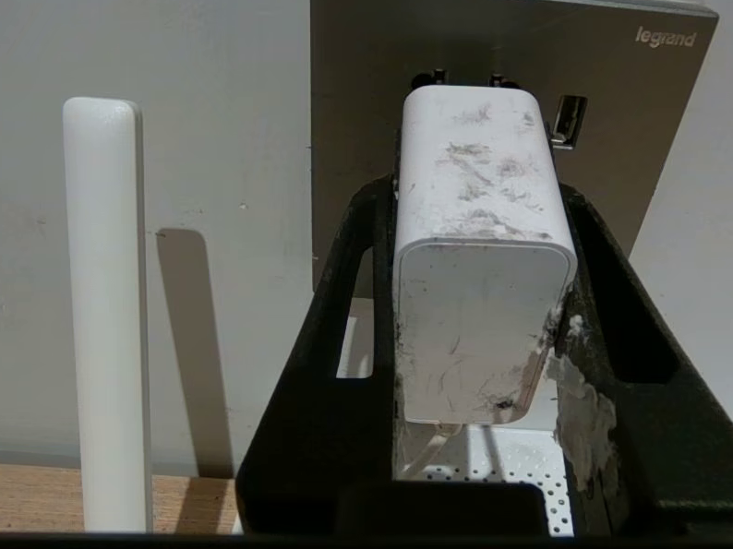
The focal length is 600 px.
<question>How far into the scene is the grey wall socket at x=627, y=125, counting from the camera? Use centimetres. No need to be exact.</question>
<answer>14</answer>
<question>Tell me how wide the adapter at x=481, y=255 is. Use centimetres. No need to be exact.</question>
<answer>3</answer>
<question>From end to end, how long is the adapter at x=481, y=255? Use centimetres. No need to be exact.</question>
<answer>7</answer>
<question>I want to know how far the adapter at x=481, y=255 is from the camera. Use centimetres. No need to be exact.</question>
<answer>10</answer>
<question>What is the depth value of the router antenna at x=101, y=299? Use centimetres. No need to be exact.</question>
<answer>12</answer>
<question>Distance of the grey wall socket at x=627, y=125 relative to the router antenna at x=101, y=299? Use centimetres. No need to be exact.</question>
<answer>12</answer>
